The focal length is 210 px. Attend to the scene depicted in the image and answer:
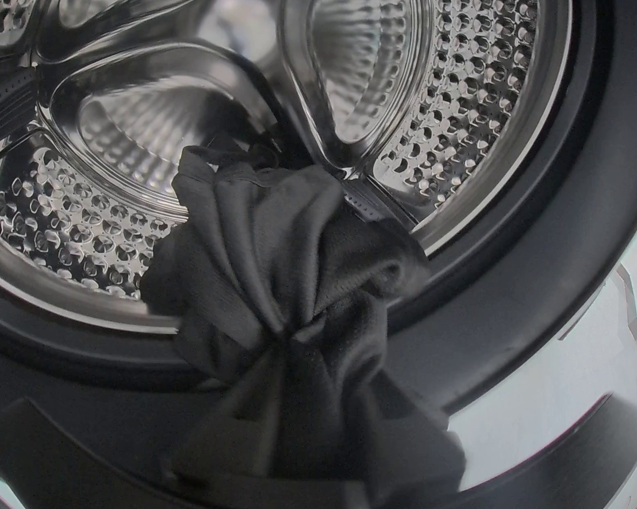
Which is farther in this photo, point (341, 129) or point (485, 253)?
point (341, 129)

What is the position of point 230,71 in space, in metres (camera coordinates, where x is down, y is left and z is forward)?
(-0.193, 0.094, 0.165)

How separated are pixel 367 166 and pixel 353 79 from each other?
0.422 feet

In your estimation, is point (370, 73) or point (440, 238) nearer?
point (440, 238)

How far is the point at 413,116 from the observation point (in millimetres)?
238

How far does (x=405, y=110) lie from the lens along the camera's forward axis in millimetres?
245

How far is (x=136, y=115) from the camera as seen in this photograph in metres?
0.16

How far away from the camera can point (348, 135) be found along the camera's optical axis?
27.7cm

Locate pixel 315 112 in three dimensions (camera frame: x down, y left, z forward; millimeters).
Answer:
(-176, 4, 230)

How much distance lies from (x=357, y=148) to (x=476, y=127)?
16.7 centimetres

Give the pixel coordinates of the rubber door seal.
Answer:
[560,245]

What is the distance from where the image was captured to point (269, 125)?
0.23m

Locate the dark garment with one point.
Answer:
(290, 302)

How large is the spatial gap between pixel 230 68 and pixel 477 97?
0.28m

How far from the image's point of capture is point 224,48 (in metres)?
0.14

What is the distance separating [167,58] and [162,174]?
14.6cm

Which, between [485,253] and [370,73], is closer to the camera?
[485,253]

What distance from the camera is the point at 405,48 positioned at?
0.633 feet

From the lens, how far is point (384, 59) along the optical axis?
208 millimetres
